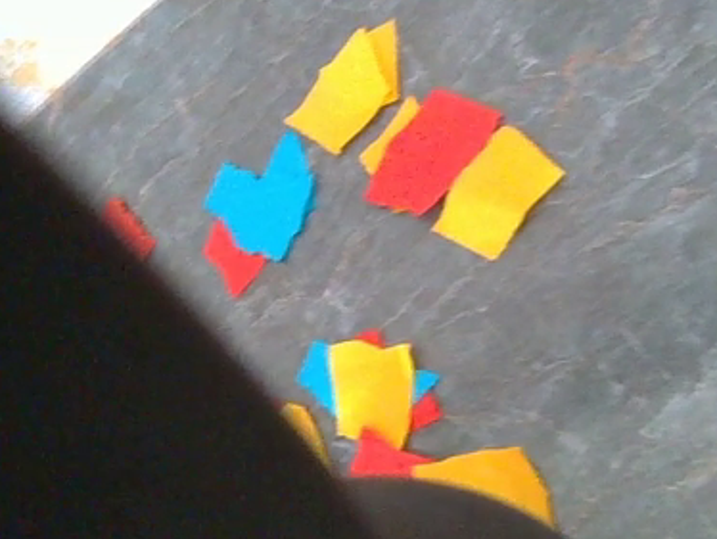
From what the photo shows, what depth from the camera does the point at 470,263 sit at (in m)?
0.328

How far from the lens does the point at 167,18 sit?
539 mm

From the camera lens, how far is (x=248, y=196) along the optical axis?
1.396 feet

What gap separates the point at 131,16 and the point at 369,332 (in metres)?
0.354

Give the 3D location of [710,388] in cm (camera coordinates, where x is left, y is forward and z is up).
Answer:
(-12.3, 25.4, -4.1)

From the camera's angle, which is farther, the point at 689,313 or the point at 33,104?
the point at 33,104

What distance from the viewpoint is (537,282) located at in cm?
30.6

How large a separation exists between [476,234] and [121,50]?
1.166 feet

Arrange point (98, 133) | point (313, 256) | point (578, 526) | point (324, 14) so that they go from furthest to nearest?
point (98, 133) → point (324, 14) → point (313, 256) → point (578, 526)

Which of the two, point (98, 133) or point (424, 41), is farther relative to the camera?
point (98, 133)

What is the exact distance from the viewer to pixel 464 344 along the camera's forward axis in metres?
0.316

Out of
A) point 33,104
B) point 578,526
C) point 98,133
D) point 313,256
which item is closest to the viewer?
point 578,526

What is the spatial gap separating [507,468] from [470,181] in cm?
12.9

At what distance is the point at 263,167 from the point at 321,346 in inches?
4.72

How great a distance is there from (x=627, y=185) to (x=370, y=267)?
0.124 meters

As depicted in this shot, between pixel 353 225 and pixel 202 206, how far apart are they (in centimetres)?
11.8

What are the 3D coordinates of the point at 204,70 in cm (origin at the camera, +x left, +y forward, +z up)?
(9.9, 49.2, 12.9)

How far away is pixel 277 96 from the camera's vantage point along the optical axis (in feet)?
1.445

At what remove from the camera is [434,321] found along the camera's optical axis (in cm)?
32.9

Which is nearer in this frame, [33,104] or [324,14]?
[324,14]

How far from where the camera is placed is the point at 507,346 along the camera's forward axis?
30.5 cm

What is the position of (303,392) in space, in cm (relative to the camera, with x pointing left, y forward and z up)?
(2.6, 36.0, -5.9)

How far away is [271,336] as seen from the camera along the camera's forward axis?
0.384 meters
